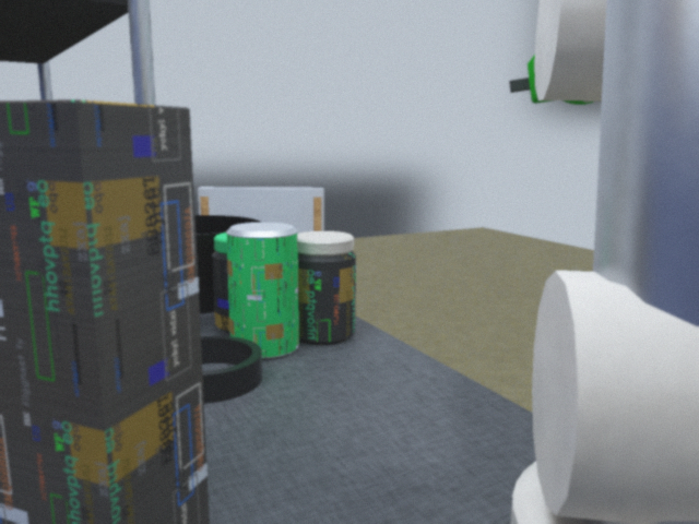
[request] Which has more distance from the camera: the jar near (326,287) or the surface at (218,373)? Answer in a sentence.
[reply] That's the jar near (326,287).
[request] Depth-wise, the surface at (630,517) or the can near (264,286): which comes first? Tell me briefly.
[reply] Closer: the surface at (630,517)
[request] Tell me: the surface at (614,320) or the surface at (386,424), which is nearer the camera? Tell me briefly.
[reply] the surface at (614,320)
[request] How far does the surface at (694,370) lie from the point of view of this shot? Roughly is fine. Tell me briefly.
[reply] About 9 inches from the camera.
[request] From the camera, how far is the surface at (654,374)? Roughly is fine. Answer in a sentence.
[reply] The surface at (654,374) sits about 9 inches away.
